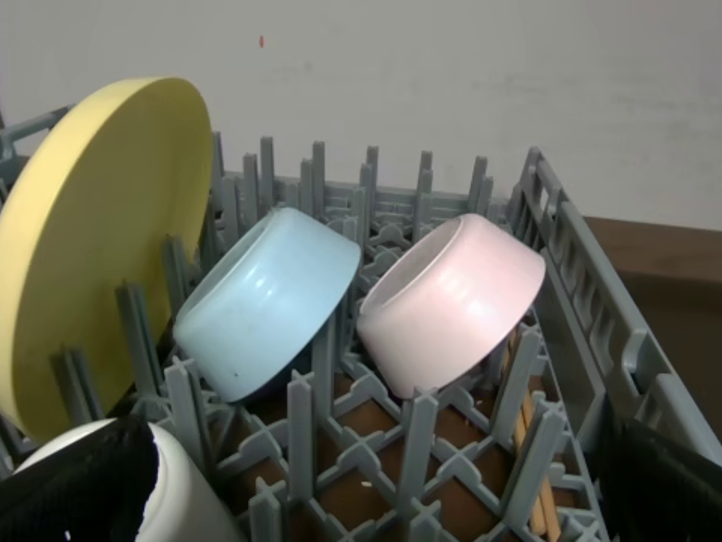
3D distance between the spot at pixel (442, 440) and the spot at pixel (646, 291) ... 0.289 m
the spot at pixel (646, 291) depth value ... 0.442 m
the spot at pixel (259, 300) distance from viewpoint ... 0.235 m
